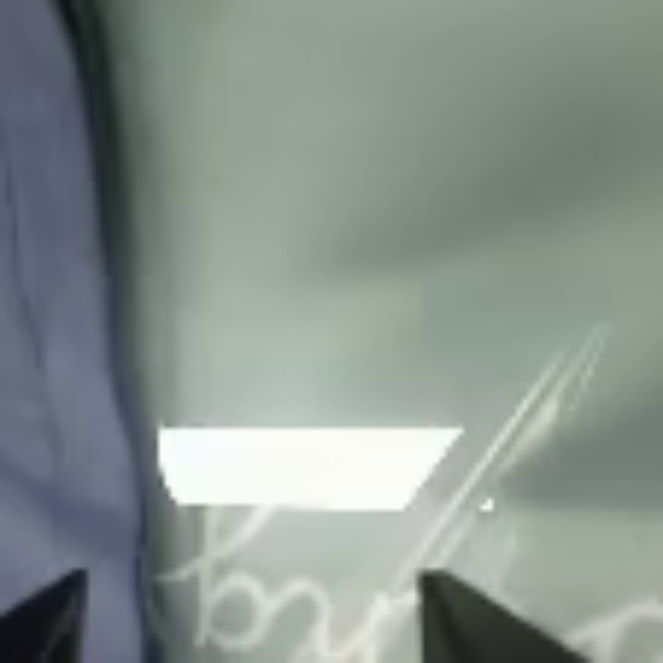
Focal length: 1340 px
In this image, the depth of the surface at (38, 343) is roughly 21.4 centimeters.
The estimated depth of the surface at (243, 49) from the camera is 16.4 centimeters.
The surface at (613, 308) is at a depth of 15.9 centimeters.
Depth-wise, of the surface at (437, 466) and the surface at (489, 14), the nearer is the surface at (489, 14).
Of the surface at (202, 425) and the surface at (460, 161), the one nearer the lens is the surface at (460, 161).
The straight-line distance between the surface at (243, 49) and the surface at (613, 308) is 5.4 centimeters.
